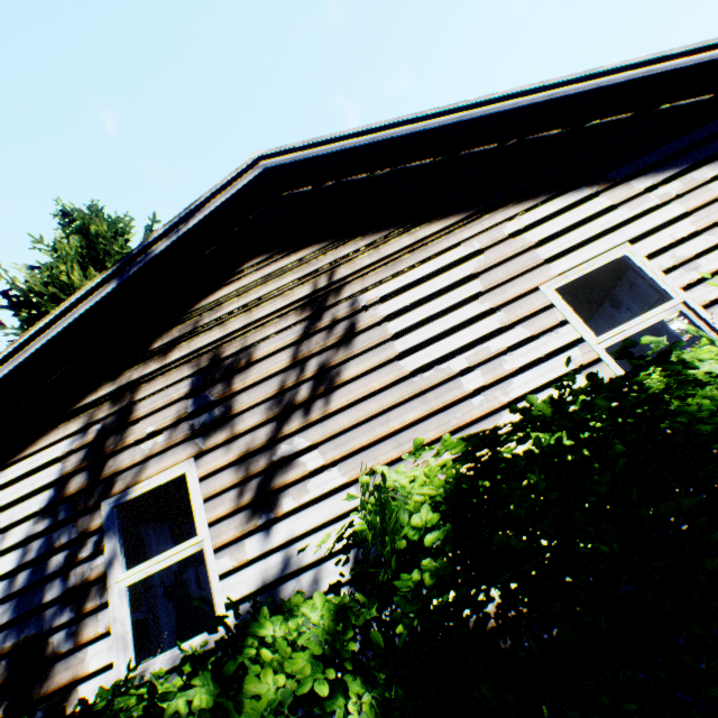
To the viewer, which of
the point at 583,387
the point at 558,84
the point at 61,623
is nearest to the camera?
the point at 583,387

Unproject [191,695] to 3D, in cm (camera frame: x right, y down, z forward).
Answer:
(-57, 115, 123)

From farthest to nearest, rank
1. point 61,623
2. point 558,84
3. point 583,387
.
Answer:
1. point 558,84
2. point 61,623
3. point 583,387

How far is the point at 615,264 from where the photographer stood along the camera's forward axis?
19.0 feet

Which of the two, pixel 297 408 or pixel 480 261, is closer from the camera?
pixel 297 408

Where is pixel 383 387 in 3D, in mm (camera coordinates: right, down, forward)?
(243, 288, 3611)

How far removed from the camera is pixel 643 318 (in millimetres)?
3385

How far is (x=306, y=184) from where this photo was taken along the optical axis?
500 cm

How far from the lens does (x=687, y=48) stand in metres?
3.89

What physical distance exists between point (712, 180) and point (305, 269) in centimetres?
457

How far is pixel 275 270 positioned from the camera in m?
4.54

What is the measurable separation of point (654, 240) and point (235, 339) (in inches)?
183

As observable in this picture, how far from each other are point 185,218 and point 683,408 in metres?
4.95

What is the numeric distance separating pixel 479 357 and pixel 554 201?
7.14ft

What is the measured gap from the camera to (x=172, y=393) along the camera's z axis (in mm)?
4074

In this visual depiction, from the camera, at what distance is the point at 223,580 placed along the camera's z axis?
3.16m

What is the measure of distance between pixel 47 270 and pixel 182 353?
11.6 m

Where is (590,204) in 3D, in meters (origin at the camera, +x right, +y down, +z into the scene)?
(2.60, -1.73, 4.03)

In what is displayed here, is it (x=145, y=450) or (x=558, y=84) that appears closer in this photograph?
(x=145, y=450)

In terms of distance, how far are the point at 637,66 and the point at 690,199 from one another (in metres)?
1.62

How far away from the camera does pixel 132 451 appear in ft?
12.7

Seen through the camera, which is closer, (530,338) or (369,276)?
(530,338)

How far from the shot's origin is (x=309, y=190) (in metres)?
5.03
